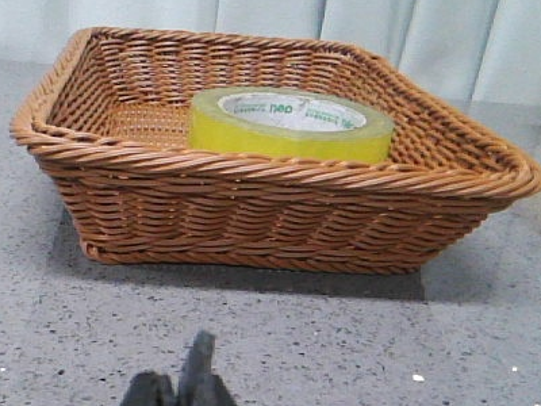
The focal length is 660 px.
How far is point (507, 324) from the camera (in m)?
0.31
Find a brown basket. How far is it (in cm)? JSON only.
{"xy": [103, 123], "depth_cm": 47.8}
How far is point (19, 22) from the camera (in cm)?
71.5
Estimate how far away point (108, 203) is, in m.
0.29
